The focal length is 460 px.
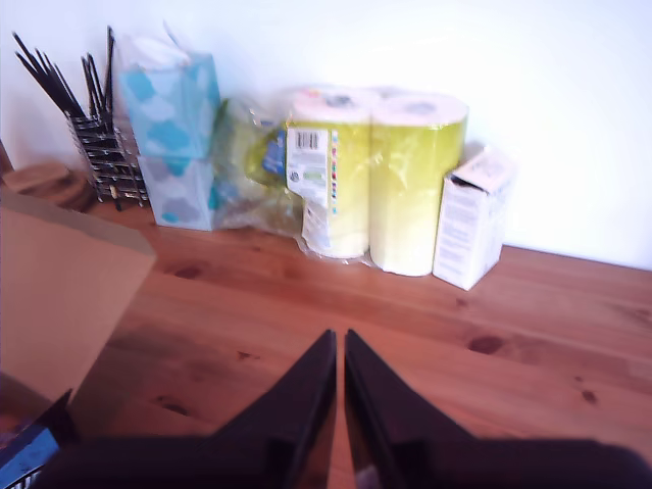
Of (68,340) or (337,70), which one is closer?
(68,340)

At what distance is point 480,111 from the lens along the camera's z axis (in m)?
0.608

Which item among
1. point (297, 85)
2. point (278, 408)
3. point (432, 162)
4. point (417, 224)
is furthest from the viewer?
point (297, 85)

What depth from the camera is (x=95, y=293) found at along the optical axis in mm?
415

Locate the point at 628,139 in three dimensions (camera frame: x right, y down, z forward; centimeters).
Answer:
(36.9, -12.8, 56.2)

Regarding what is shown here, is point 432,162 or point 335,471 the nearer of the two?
point 335,471

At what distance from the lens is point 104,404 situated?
477 mm

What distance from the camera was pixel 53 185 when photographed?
82.1 centimetres

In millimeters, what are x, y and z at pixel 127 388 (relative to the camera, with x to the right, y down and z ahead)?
(-211, 153, 494)

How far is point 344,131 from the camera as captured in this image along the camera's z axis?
562 millimetres

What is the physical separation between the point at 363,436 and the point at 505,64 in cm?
58.2

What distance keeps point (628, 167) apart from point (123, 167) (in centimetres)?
78.6

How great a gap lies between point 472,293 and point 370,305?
136 millimetres

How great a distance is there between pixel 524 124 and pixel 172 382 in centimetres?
52.8

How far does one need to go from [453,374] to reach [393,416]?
441mm

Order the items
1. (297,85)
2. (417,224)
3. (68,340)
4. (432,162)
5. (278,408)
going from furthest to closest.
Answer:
(297,85), (417,224), (432,162), (68,340), (278,408)

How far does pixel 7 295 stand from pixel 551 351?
56.2cm

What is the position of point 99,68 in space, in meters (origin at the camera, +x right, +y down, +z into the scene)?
(-0.385, -0.299, 0.797)

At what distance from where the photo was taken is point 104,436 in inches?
17.54

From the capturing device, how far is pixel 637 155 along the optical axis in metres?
0.567

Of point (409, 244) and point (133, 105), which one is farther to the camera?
point (133, 105)

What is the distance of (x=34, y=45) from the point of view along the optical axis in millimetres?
827

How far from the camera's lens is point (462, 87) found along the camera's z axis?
0.601 m
